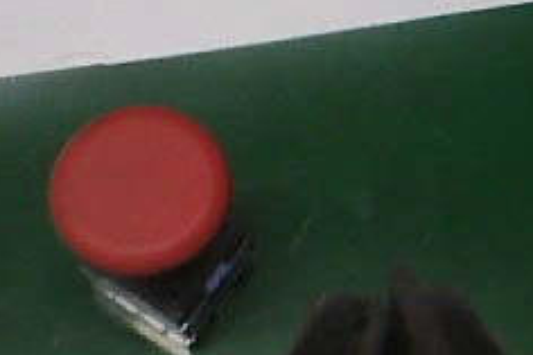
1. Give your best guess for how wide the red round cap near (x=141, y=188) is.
approx. 39mm
